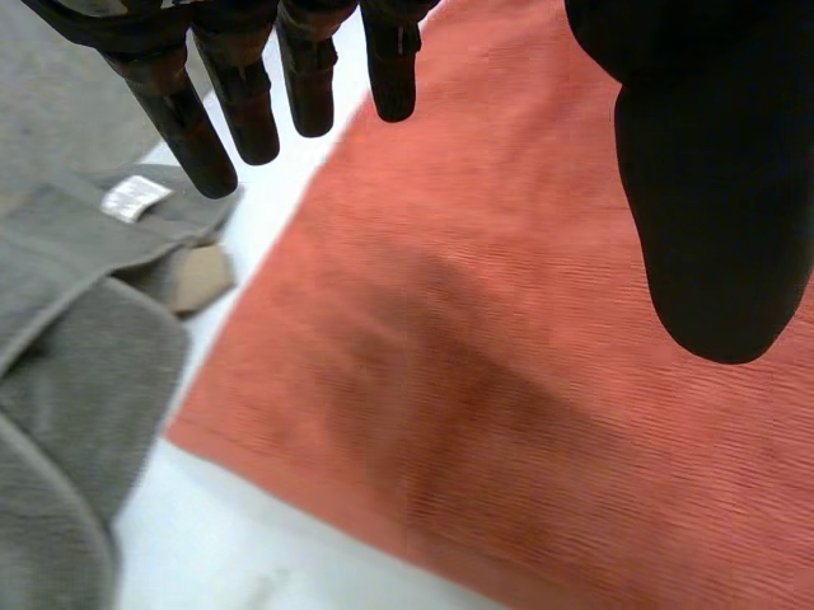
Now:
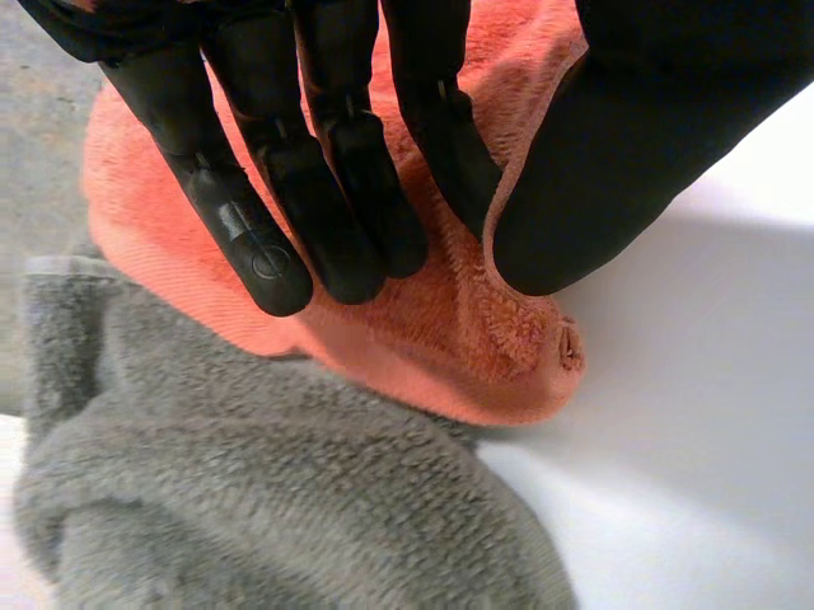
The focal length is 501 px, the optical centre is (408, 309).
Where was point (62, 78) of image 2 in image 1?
out of view
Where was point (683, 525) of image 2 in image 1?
[160, 574]
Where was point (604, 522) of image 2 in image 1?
[138, 568]
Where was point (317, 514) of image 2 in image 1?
out of view
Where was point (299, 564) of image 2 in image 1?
out of view
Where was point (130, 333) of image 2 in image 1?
out of view
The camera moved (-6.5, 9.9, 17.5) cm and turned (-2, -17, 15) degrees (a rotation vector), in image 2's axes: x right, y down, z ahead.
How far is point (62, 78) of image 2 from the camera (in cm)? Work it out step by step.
Match in image 1: out of view, so can't triangulate
Depth by eye ≈ 44.2 cm
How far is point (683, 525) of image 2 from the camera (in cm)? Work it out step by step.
Match in image 1: (160, 574)
Lens distortion: small
With the camera's turn undone = (160, 574) rotated by (2, 17, -15) degrees = (392, 565)
Disparity in x = 392 - 683 = -291 px
Pixels from centre = 392 - 408 = -16 px
Depth = (focal length * move right - pixels from centre * move ahead) / disparity = (501 * (-6.5) - (-16) * 17.5) / (-291) = (-3256.5 - (-280)) / (-291) = -2976.5 / (-291) = 10.2 cm
